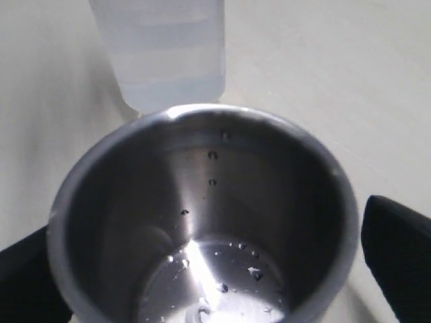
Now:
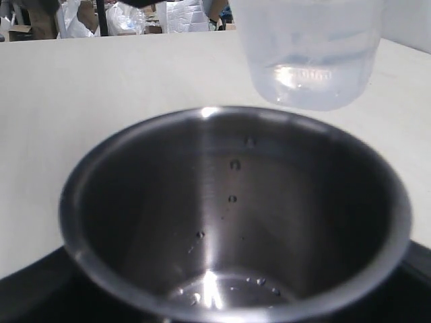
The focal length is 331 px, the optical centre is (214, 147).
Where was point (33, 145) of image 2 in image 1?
[24, 114]
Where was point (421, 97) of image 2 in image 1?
[408, 31]
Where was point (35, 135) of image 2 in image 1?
[24, 104]
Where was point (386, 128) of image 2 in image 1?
[371, 69]
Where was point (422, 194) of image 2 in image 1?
[399, 137]
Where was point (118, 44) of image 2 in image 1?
out of view
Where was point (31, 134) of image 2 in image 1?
[21, 103]
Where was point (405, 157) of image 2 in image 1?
[387, 99]
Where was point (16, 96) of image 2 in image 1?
out of view
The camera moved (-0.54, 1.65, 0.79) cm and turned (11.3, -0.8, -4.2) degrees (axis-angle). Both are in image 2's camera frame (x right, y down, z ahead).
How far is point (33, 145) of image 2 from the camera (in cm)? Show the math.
Match in image 1: (24, 114)
Lens distortion: small
Corrected for the turn = (24, 114) rotated by (-11.3, 0.8, 4.2) degrees = (31, 166)
Disparity in y = 166 - 145 = 21 px
Pixels from centre = 166 - 147 = 19 px
Depth = (focal length × move down - pixels from centre × move ahead) / disparity = (331 × 1.65 - 19 × 0.79) / 21 = (546.15 - 15.01) / 21 = 531.14 / 21 = 25.3 cm
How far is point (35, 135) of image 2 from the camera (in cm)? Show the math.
Match in image 1: (24, 104)
Lens distortion: small
Corrected for the turn = (24, 104) rotated by (-11.3, 0.8, 4.2) degrees = (33, 156)
Disparity in y = 156 - 135 = 21 px
Pixels from centre = 156 - 147 = 9 px
Depth = (focal length × move down - pixels from centre × move ahead) / disparity = (331 × 1.65 - 9 × 0.79) / 21 = (546.15 - 7.11) / 21 = 539.04 / 21 = 25.7 cm
